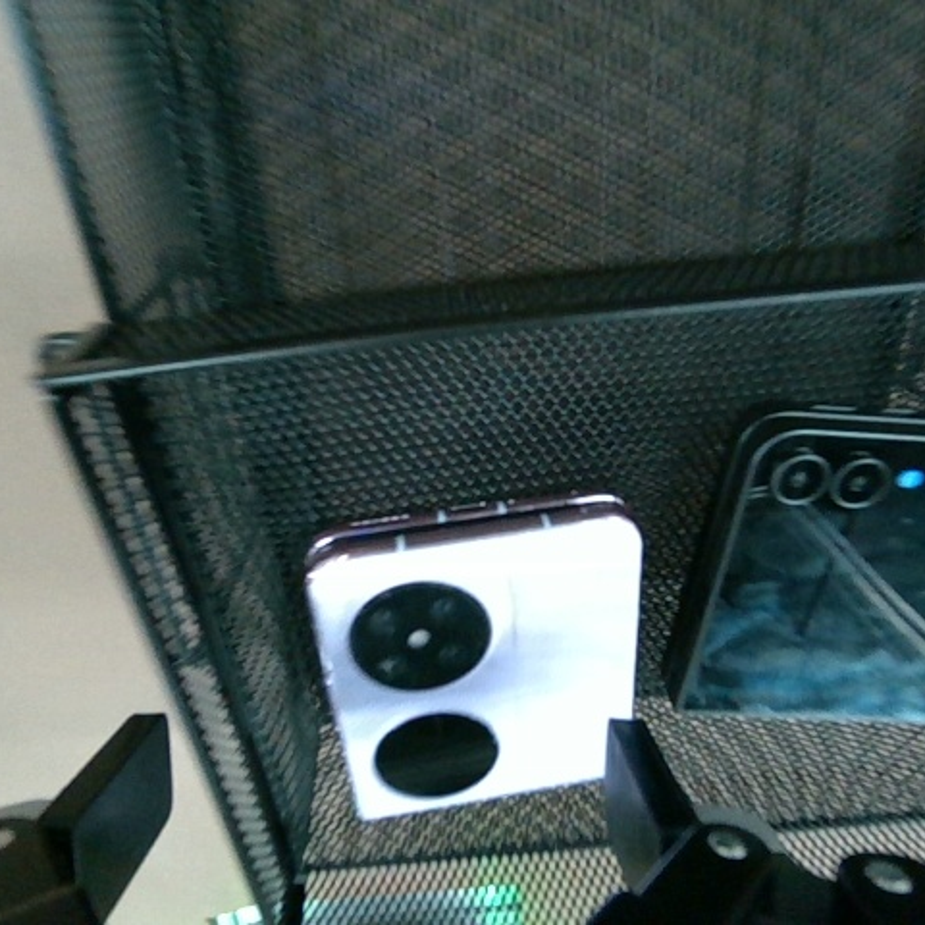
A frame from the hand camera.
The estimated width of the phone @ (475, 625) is 7 cm.
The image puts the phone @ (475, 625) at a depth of 17 cm.
